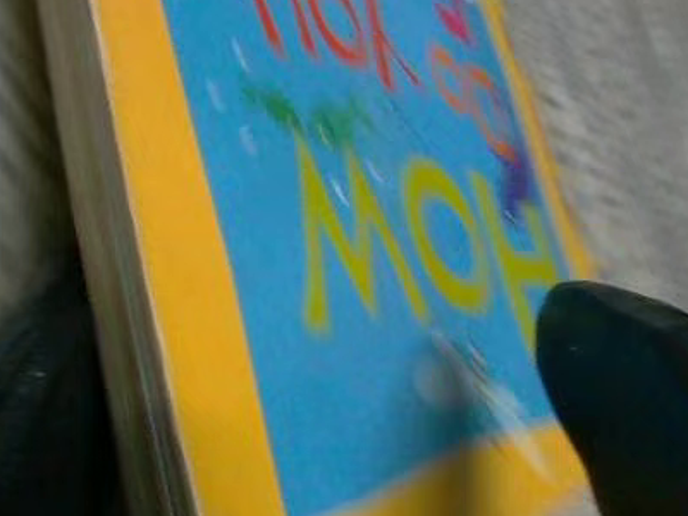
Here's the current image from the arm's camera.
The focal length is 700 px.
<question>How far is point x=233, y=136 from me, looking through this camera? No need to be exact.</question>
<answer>About 9 cm from the camera.</answer>
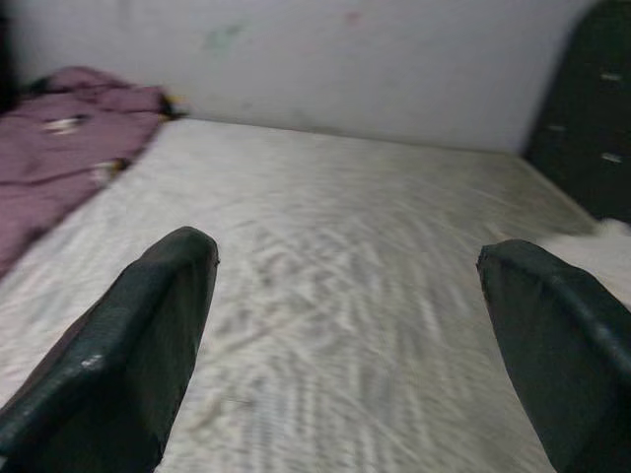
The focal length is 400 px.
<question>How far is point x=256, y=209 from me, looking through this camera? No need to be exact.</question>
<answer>About 96 cm from the camera.</answer>
